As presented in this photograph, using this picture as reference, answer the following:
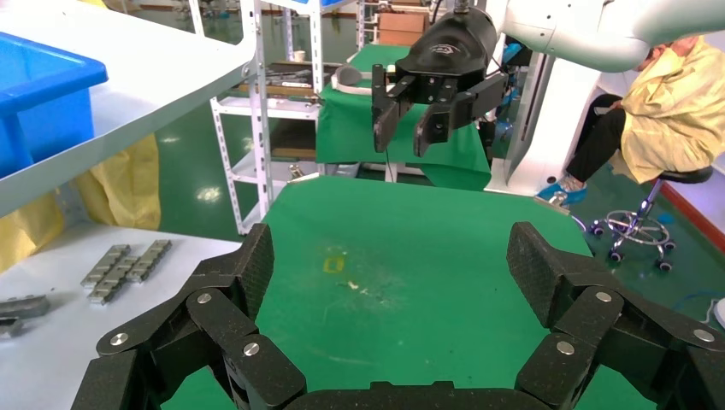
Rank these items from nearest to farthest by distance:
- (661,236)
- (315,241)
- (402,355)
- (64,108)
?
(64,108)
(402,355)
(315,241)
(661,236)

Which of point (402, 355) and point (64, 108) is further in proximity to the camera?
point (402, 355)

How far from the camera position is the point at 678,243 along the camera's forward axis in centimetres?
204.9

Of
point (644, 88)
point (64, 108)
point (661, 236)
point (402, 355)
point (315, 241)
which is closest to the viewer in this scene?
point (64, 108)

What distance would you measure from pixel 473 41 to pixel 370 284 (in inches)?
14.30

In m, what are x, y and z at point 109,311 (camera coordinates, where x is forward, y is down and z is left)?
(0.636, 0.176, 0.437)

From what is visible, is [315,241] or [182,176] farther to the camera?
[182,176]

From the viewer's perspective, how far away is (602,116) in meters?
1.620

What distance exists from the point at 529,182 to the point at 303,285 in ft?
5.471

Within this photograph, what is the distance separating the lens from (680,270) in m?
1.857

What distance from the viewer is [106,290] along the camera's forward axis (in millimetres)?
653

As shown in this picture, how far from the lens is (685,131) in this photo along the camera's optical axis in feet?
4.851

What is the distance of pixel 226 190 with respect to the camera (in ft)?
7.156

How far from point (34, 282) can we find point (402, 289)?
0.674 m

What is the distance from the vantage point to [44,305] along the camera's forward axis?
2.049 ft

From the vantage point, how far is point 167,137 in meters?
2.736

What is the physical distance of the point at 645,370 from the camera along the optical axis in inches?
3.86

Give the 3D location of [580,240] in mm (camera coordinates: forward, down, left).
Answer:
(688, 57, -404)

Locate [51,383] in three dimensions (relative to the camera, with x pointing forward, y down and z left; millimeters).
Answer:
(522, 246, 441)

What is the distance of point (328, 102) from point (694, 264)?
6.678 ft

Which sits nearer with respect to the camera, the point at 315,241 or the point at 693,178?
the point at 315,241

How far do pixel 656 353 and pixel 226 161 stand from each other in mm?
1789

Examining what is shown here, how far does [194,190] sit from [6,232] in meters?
1.489
